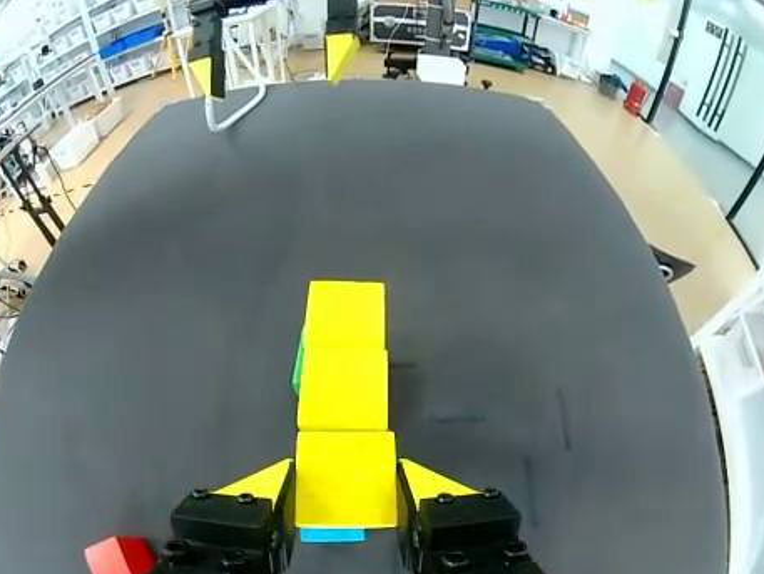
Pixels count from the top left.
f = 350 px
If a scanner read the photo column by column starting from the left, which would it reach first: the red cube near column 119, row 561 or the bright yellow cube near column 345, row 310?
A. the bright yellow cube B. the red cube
B.
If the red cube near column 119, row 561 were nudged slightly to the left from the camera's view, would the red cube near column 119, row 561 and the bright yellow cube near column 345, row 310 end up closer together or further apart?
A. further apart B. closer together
A.
